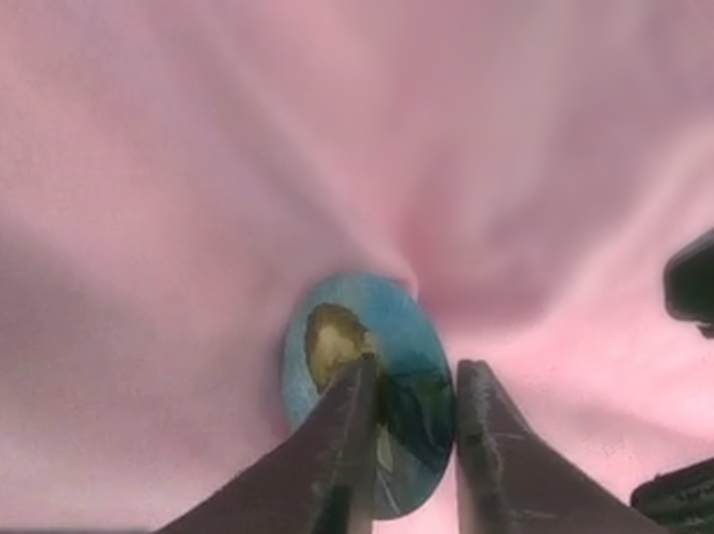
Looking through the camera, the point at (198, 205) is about 159 millimetres away.
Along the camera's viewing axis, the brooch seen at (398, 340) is 148 millimetres out.
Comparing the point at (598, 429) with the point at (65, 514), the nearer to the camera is the point at (65, 514).
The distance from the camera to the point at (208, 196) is 159 millimetres.
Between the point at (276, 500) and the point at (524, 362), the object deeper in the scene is the point at (524, 362).
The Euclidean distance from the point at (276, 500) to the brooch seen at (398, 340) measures 62 millimetres.
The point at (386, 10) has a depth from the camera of 160 millimetres.
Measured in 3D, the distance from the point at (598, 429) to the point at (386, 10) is 98 millimetres.
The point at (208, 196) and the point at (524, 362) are 72 millimetres apart.
